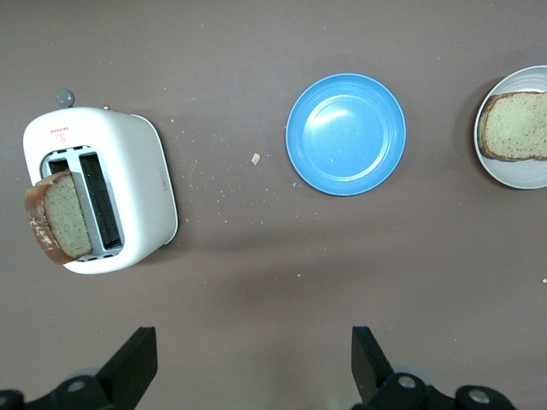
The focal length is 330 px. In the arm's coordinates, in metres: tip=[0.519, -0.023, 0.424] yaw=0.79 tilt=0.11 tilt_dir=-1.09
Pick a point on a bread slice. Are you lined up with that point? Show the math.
Bread slice: at (52, 202)
Where the gripper would land: (278, 197)
Offset right in the image ≈ -0.257 m
Offset up in the image ≈ 0.032 m
Image right, in the arm's axes = (cos(yaw), sin(yaw)) = (cos(0.79), sin(0.79)) = (0.704, 0.710)
Image up, in the arm's axes = (-sin(yaw), cos(yaw)) = (-0.710, 0.704)
Move = offset right * image right + offset up * image up = -0.257 * (0.704, 0.710) + 0.032 * (-0.710, 0.704) = (-0.204, -0.160) m
New position = tip + move = (0.519, -0.023) + (-0.204, -0.160) = (0.315, -0.183) m
Distance to move = sqrt((-0.204)^2 + (-0.160)^2) = 0.259 m
Lined up (within 0.02 m)? 0.259 >= 0.02, so no
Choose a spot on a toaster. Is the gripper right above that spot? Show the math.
Toaster: at (111, 151)
Where the gripper would land: (278, 197)
Offset right in the image ≈ -0.209 m
Offset up in the image ≈ 0.089 m
Image right, in the arm's axes = (cos(yaw), sin(yaw)) = (cos(0.79), sin(0.79)) = (0.704, 0.710)
Image up, in the arm's axes = (-sin(yaw), cos(yaw)) = (-0.710, 0.704)
Move = offset right * image right + offset up * image up = -0.209 * (0.704, 0.710) + 0.089 * (-0.710, 0.704) = (-0.210, -0.086) m
New position = tip + move = (0.519, -0.023) + (-0.210, -0.086) = (0.309, -0.109) m
Distance to move = sqrt((-0.210)^2 + (-0.086)^2) = 0.227 m
Lined up (within 0.02 m)? 0.227 >= 0.02, so no
